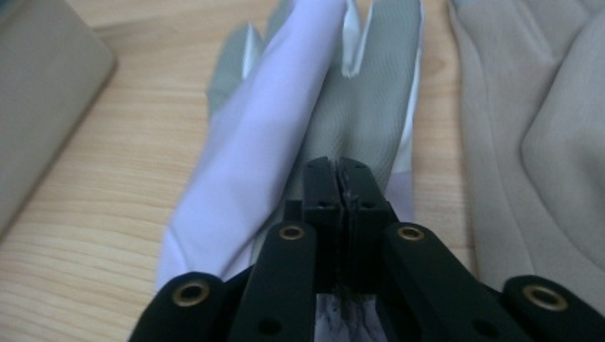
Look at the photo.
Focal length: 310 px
Give an estimate of the distance between the lilac glove at column 286, row 121 and the spot at column 602, row 168. Answer in meters. A rough figure will do. Answer: 0.11 meters.
Compare the depth of the spot at column 524, row 61 and the lilac glove at column 286, row 121. Which is farther? Answer: The spot at column 524, row 61.
Could you estimate how far the spot at column 602, row 168 is from the camera in meters? A rough figure will do. Answer: 0.11 meters.
Of the spot at column 528, row 198 and the spot at column 246, row 235, which is a longer way from the camera? Answer: The spot at column 528, row 198.
For this image, determine the depth of the spot at column 470, row 100. Answer in meters. A rough figure will do. Answer: 0.14 meters.
Depth to the spot at column 391, row 278, please. Answer in meters. A rough figure will do. Answer: 0.07 meters.
How far are the spot at column 246, row 235 and the spot at column 470, row 100 from each other in meters? A rough figure will do. Answer: 0.12 meters.
In this picture, how far from the camera is the spot at column 358, row 244 in meters? A rough figure will do. Answer: 0.07 meters.
